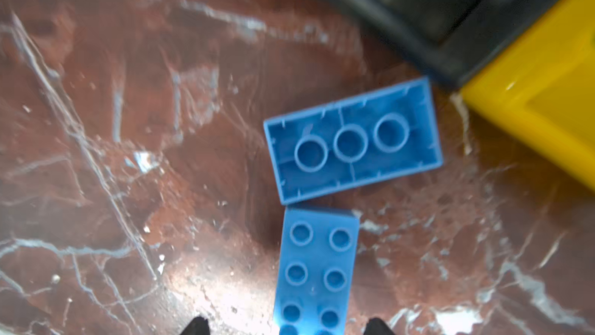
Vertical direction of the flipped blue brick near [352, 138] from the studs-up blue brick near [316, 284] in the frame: up
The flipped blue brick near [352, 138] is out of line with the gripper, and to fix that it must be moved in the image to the left.
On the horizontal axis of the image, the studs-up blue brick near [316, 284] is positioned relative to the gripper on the right.
